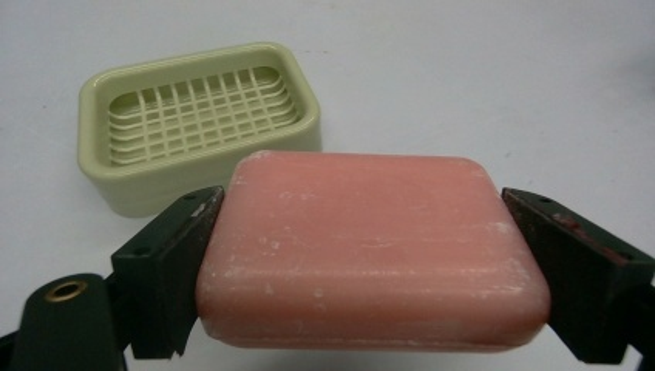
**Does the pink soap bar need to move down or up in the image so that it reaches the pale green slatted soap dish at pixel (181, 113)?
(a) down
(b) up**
(b) up

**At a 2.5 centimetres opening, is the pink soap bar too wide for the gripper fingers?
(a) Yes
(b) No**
(a) Yes

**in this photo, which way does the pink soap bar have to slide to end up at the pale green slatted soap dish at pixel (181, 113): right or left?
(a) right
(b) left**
(b) left

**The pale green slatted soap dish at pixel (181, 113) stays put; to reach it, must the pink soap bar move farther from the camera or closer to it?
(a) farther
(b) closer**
(a) farther

